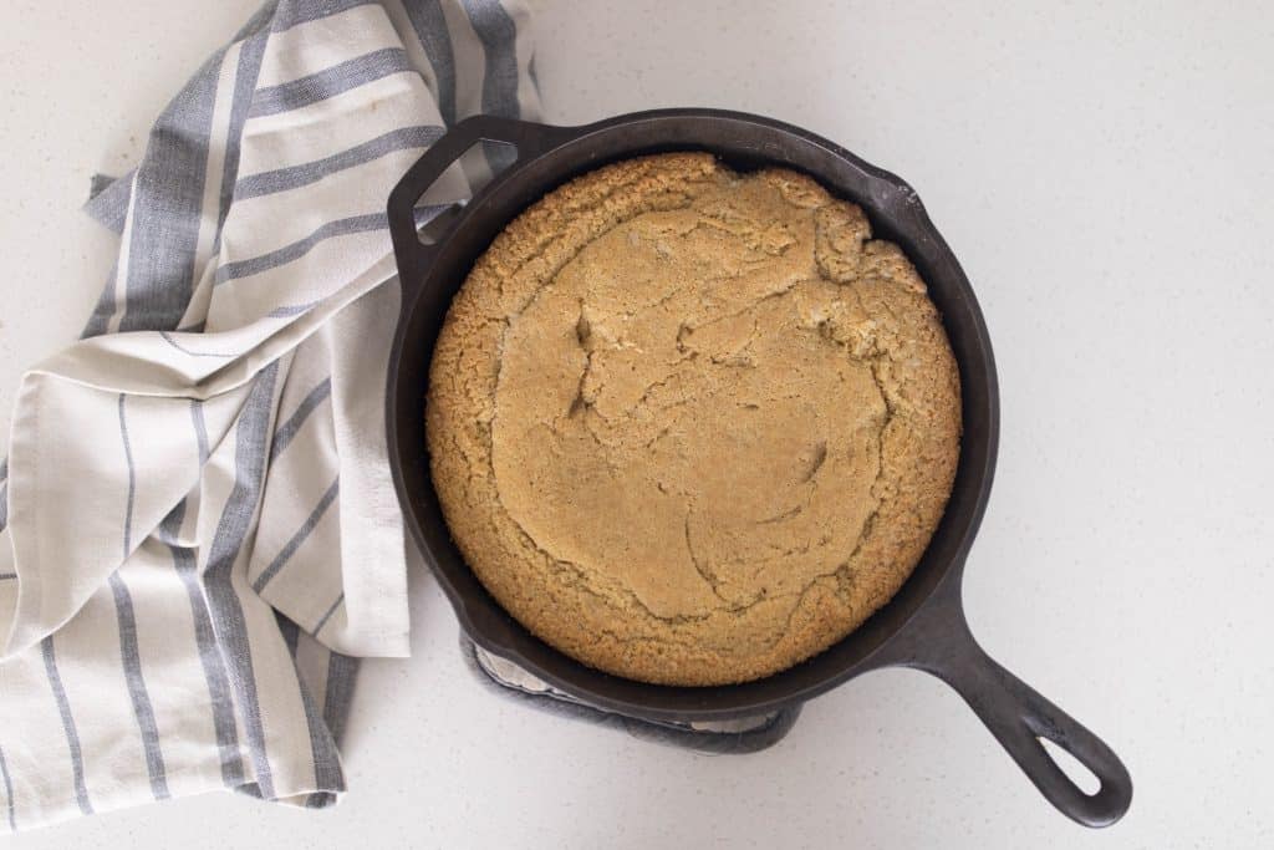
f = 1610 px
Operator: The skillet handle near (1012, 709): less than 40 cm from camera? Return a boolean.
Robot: False
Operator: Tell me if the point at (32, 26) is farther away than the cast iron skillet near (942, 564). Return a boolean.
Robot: True
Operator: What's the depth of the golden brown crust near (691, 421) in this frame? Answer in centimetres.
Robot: About 80.0 cm from the camera.
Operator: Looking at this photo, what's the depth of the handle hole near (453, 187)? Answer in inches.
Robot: Its depth is about 33.3 in.
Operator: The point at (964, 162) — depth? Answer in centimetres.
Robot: It's about 92.3 cm away.
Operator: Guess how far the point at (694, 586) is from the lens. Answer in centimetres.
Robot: Its depth is about 79.5 cm.
